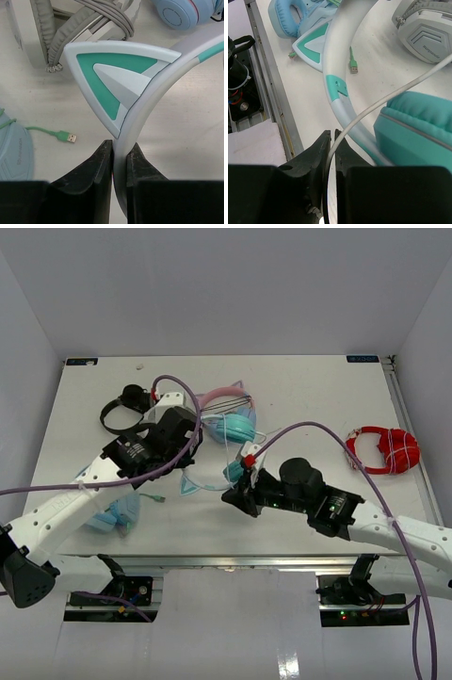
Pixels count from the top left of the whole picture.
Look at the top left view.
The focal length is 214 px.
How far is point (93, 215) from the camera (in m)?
0.069
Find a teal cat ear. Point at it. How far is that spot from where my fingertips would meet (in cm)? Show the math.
Where the fingertips would meet: pixel (121, 145), depth ≈ 14.9 cm
Teal cat ear: pixel (117, 70), depth ≈ 10.6 cm
Ahead = object depth - fingertip depth = 10.6 - 14.9 = -4.3 cm
Right of the fingertips ≈ -0.1 cm
Down from the fingertips ≈ -4.2 cm
Total distance = √(ahead² + right² + down²) = √((-4.3)² + (-0.1)² + (-4.2)²) = 6.0 cm
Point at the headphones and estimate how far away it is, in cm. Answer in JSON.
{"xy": [215, 48], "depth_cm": 9.9}
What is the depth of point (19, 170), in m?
0.293
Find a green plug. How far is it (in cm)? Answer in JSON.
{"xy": [65, 136], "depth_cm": 34.2}
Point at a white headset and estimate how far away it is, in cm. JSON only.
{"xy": [35, 22], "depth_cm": 24.5}
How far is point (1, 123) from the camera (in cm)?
27.7
